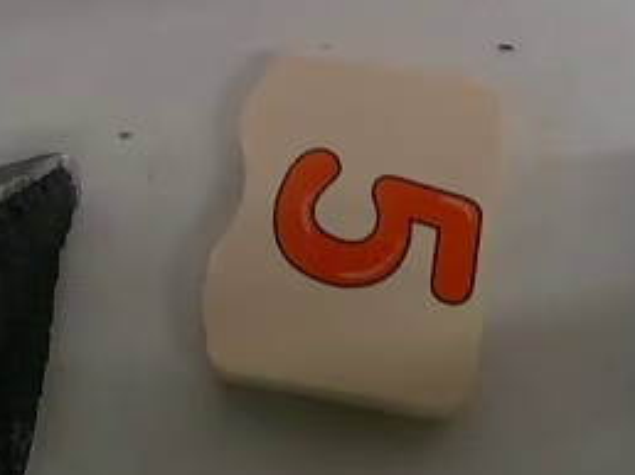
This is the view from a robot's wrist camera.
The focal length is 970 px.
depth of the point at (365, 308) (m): 0.096
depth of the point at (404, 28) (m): 0.109
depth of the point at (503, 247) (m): 0.101
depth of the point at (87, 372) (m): 0.096
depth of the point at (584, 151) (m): 0.105
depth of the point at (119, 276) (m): 0.100
